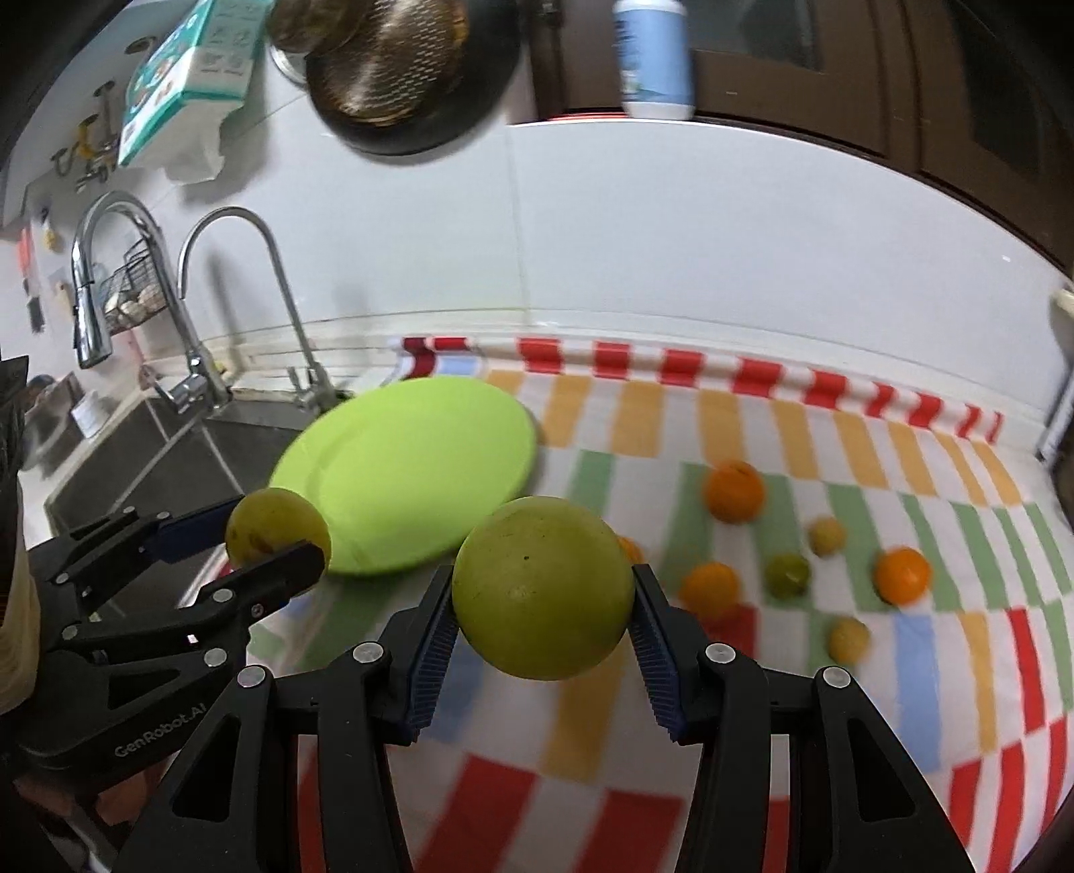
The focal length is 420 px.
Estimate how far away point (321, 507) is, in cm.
28.6
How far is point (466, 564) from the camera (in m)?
0.10
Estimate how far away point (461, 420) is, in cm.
34.9
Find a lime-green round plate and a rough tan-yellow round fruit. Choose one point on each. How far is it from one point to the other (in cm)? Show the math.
Lime-green round plate: at (401, 471), depth: about 31.1 cm
Rough tan-yellow round fruit: at (542, 580), depth: about 8.8 cm
Gap in the image plane: about 11.2 cm
Depth gap = 31.1 - 8.8 = 22.3 cm
Distance = sqrt(gap in the image plane^2 + depth gap^2) = sqrt(11.2^2 + 22.3^2) = 25.0 cm
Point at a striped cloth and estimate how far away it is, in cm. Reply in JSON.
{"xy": [542, 777], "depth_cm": 15.0}
